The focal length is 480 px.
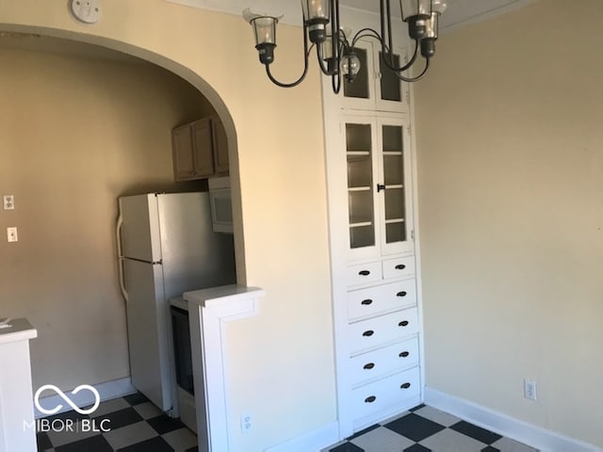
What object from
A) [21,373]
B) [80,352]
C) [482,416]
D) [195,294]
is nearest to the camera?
[21,373]

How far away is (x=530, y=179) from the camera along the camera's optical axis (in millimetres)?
2709

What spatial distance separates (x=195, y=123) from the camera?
3605 mm

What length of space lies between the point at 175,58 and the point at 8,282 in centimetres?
214

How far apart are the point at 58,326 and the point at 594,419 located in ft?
11.4

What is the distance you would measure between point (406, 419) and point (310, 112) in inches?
82.3

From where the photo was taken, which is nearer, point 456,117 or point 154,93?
point 456,117

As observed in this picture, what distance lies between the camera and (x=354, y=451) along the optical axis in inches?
111

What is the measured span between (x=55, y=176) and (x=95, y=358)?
1407mm

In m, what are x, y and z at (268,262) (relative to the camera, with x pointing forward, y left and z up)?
(2.68, 0.19, -0.20)

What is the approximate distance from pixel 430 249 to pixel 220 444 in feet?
5.98

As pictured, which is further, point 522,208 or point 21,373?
point 522,208

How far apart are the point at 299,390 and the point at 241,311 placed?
649 millimetres

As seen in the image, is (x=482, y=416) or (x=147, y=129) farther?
(x=147, y=129)

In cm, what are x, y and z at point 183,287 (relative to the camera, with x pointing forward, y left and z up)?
(337, 83, -43)

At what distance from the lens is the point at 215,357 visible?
2463 mm

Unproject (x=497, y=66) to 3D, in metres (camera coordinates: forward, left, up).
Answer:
(2.82, -1.15, 0.94)

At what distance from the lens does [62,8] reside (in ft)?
6.62

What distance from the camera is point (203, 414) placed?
2.49 meters

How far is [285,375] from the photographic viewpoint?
2754 mm

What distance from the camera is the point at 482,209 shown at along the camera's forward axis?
2.96 meters

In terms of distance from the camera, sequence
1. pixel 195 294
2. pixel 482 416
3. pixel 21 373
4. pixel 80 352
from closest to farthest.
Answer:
1. pixel 21 373
2. pixel 195 294
3. pixel 482 416
4. pixel 80 352

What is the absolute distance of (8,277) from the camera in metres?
3.36
